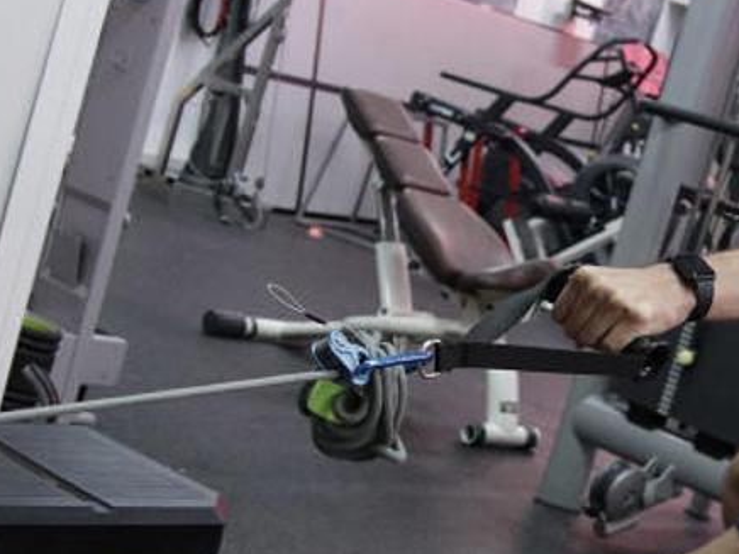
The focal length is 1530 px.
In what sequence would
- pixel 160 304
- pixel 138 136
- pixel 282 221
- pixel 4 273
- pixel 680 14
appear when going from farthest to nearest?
pixel 680 14, pixel 282 221, pixel 160 304, pixel 138 136, pixel 4 273

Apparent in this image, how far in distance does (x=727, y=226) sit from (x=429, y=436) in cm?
109

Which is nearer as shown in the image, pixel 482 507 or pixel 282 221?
pixel 482 507

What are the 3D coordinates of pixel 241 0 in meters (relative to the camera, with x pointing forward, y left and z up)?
(7.43, 0.61, 1.32)

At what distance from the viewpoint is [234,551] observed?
2890 mm

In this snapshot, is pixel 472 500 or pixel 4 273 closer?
pixel 4 273

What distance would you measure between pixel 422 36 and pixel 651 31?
2333 mm

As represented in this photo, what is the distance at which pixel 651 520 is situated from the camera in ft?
13.7

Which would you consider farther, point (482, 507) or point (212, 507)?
point (482, 507)

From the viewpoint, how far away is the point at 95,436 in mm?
2328

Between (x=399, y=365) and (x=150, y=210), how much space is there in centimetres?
553

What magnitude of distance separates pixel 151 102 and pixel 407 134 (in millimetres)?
1502

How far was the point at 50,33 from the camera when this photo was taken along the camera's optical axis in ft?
8.16

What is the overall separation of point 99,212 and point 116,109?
0.22 meters

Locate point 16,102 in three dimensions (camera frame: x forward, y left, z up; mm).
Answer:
(2482, 554, 274)

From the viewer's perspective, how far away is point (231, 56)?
23.6 ft

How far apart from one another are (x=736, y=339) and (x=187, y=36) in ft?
14.9

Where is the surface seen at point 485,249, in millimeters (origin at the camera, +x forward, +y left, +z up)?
(4164, -316, 74)

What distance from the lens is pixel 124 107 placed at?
10.6ft

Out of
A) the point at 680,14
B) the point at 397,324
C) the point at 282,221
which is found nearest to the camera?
the point at 397,324

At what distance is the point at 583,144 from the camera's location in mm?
8208

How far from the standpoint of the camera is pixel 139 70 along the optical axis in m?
3.25

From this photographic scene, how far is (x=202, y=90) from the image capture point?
777 cm
